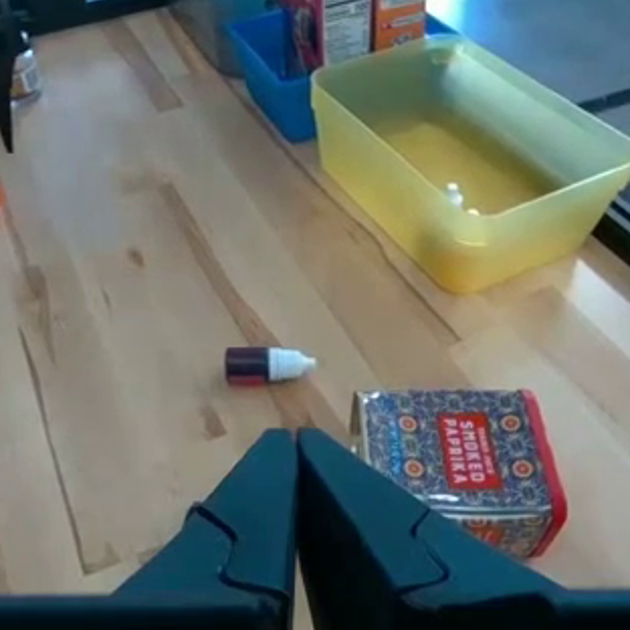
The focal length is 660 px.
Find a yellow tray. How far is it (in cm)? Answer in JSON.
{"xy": [471, 156], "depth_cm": 48.3}
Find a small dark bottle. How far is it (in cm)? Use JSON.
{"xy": [267, 364], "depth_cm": 35.2}
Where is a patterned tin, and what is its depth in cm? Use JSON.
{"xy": [459, 461], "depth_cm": 27.6}
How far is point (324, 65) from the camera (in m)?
0.476
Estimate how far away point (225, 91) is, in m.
0.564
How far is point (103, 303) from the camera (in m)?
0.409
